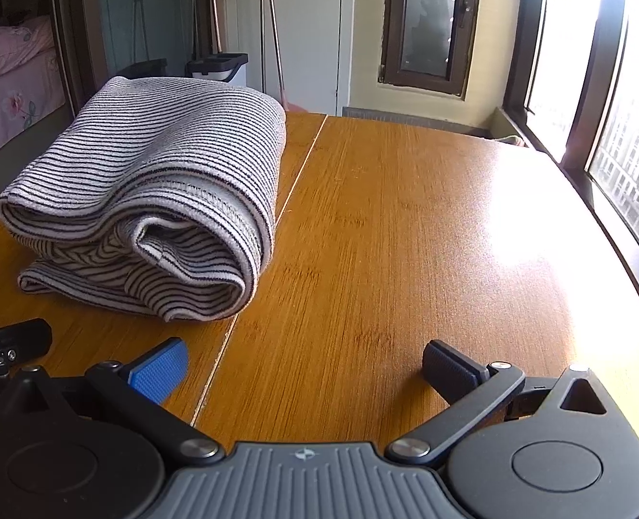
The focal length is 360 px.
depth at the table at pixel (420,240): 22.4 cm
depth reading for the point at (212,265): 13.9 cm
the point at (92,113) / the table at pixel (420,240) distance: 23.0 cm
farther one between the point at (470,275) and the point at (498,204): the point at (498,204)
